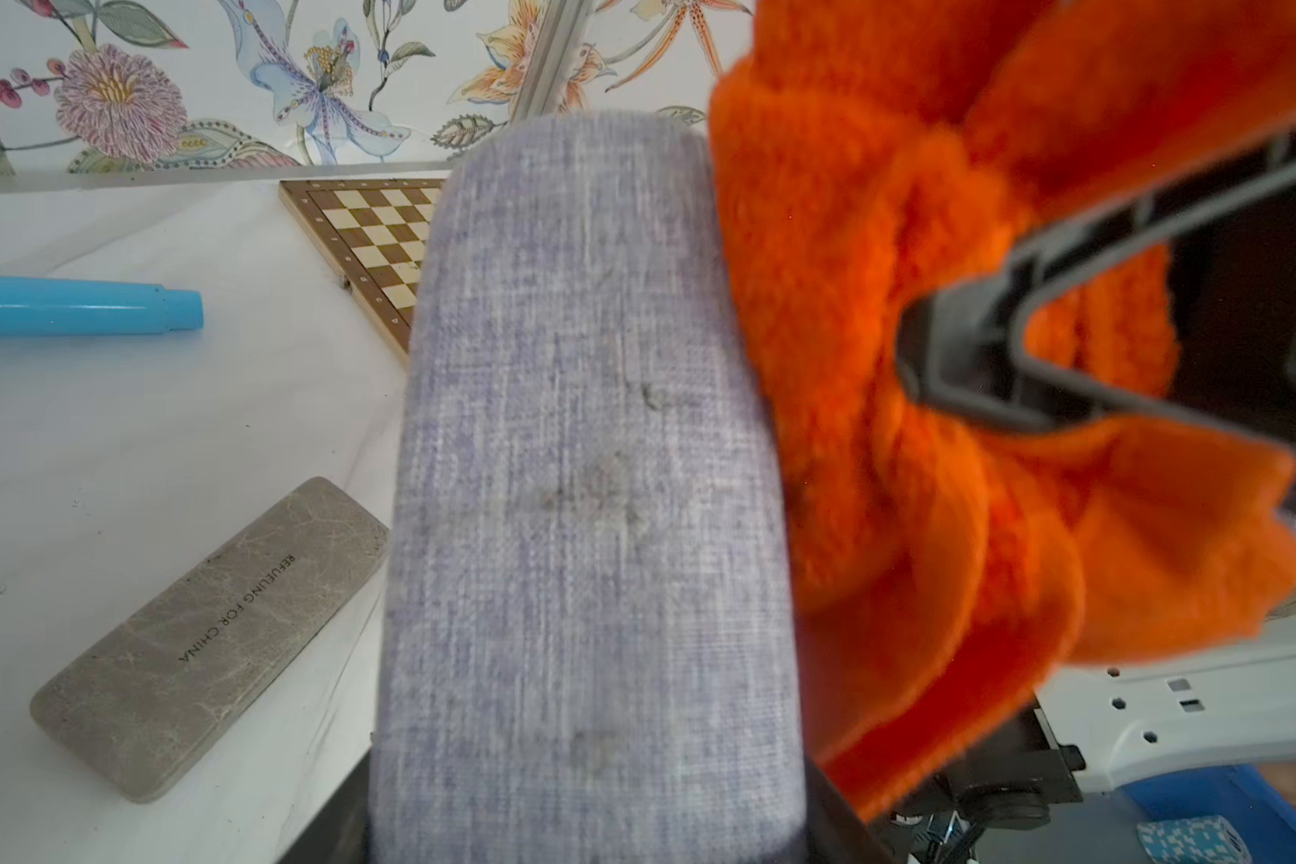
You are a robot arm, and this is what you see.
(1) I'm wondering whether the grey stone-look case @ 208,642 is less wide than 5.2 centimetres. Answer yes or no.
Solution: No.
